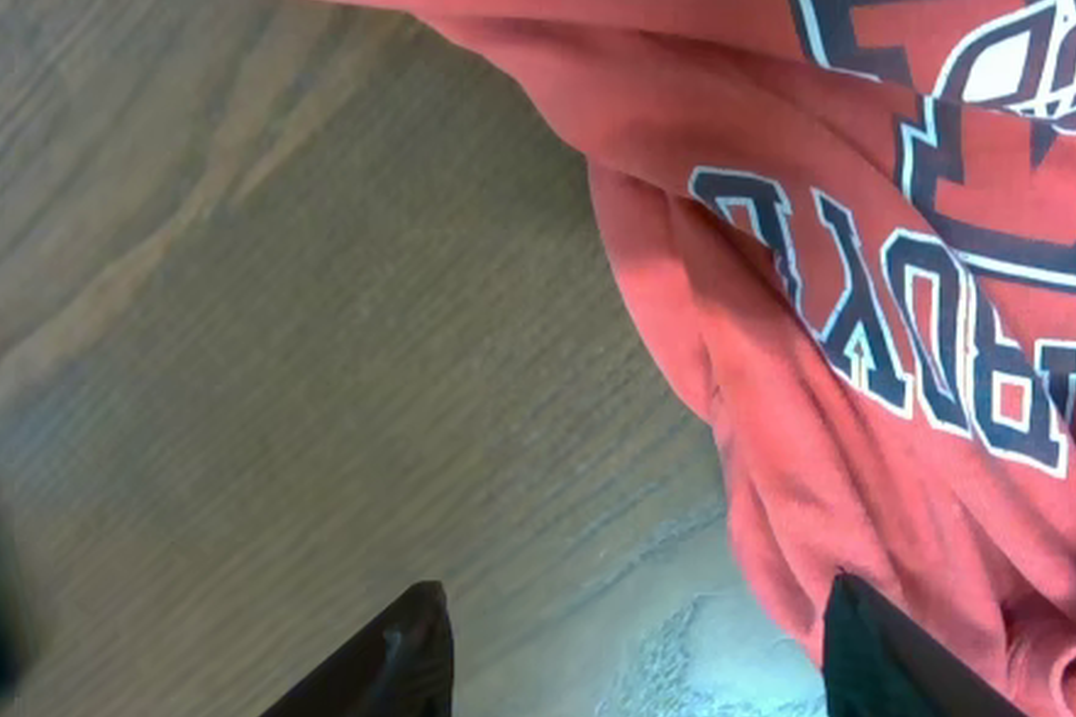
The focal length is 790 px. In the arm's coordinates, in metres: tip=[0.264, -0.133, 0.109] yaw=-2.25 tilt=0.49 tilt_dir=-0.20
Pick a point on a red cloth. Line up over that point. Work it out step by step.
Red cloth: at (935, 125)
Where the gripper would land: (730, 499)
Error right in the image: about 0.046 m
Error up in the image: about 0.087 m
Image right, in the arm's axes = (cos(yaw), sin(yaw)) = (cos(-2.25), sin(-2.25)) = (-0.628, -0.778)
Image up, in the arm's axes = (-sin(yaw), cos(yaw)) = (0.778, -0.628)
Move = error right * image right + error up * image up = 0.046 * (-0.628, -0.778) + 0.087 * (0.778, -0.628) = (0.039, -0.090) m
Target = tip + move = (0.264, -0.133) + (0.039, -0.090) = (0.303, -0.223) m
Distance to move = sqrt(0.039^2 + (-0.090)^2) = 0.098 m
Already lined up (within 0.02 m)? 0.098 >= 0.02, so no
